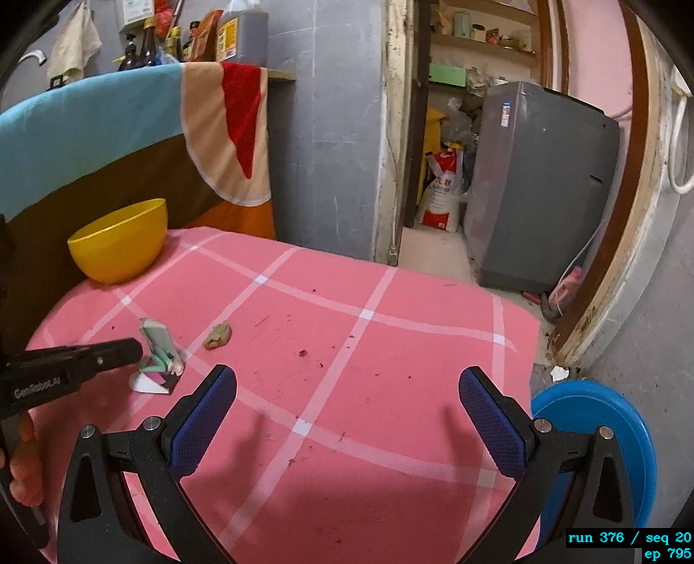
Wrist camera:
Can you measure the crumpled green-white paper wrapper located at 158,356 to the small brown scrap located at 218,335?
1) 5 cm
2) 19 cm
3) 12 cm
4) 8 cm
1
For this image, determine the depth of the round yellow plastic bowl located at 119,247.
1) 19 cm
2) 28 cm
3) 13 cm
1
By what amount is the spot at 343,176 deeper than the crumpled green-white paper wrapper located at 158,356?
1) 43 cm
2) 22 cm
1
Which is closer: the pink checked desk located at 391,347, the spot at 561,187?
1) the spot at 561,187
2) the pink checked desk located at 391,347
2
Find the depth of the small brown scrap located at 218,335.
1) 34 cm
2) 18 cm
2
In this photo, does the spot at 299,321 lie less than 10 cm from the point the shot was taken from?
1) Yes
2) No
2
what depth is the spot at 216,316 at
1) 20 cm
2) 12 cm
1
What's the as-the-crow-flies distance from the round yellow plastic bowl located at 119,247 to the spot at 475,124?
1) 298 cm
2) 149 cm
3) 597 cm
2
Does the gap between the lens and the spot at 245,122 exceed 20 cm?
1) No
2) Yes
2
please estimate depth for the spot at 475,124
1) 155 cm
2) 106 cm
2
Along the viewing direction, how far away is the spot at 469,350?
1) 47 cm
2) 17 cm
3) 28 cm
2
